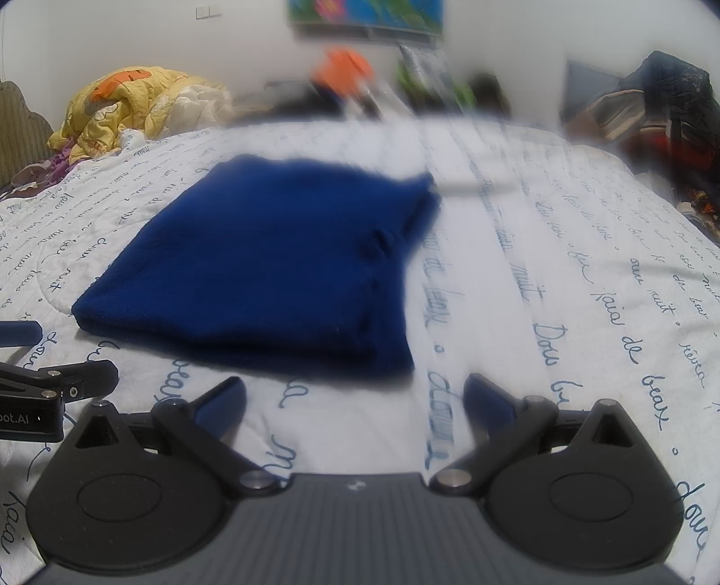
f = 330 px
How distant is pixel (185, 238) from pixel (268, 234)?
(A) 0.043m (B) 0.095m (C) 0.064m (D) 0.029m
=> C
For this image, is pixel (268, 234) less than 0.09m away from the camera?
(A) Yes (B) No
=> B
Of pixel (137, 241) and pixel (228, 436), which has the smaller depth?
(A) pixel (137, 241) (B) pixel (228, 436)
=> B
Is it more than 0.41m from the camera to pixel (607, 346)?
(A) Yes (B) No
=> B
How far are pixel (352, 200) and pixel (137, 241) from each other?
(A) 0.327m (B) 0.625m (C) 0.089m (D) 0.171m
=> D
